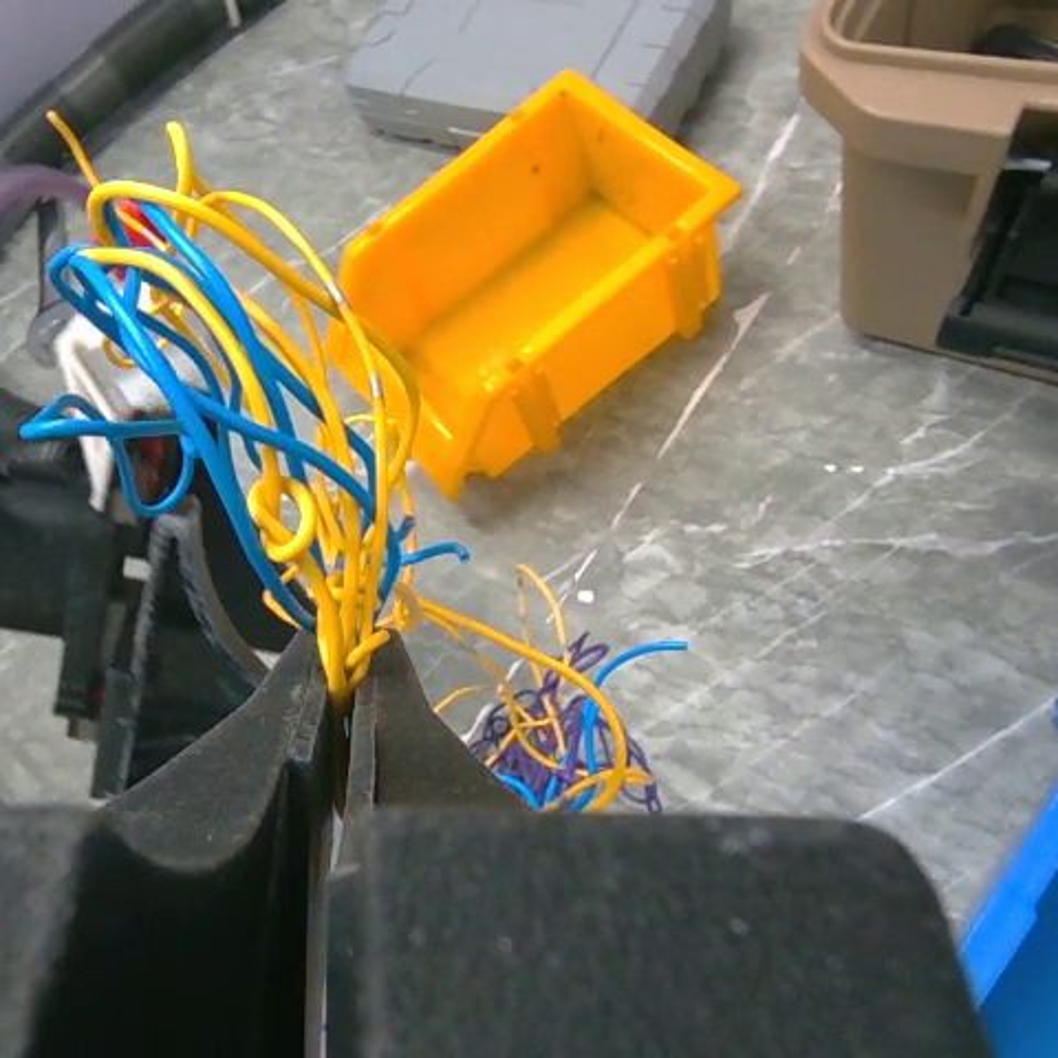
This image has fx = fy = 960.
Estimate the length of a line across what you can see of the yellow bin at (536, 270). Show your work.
Actual span ≈ 13.1 cm
Opposite edges: (450, 163), (618, 376)
Span in the image = √((618 − 450)² + (376 − 163)²) = 271 px
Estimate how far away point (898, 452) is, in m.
0.41
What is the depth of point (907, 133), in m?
0.28
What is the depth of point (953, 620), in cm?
38.2
